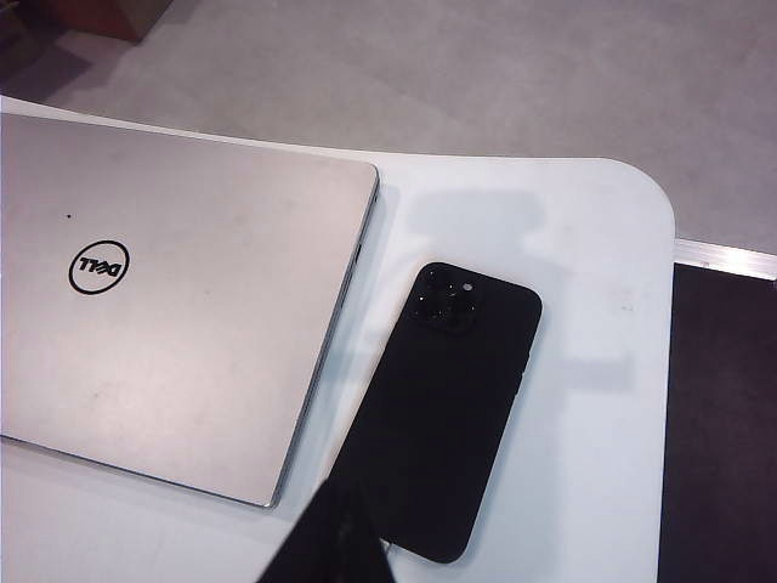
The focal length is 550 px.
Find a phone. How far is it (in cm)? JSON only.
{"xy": [455, 407], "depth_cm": 31.0}
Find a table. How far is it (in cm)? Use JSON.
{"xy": [583, 255], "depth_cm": 35.8}
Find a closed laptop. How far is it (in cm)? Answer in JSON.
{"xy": [169, 317], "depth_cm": 34.3}
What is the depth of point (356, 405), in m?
0.326
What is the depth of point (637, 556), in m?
0.278
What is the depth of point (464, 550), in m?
0.280
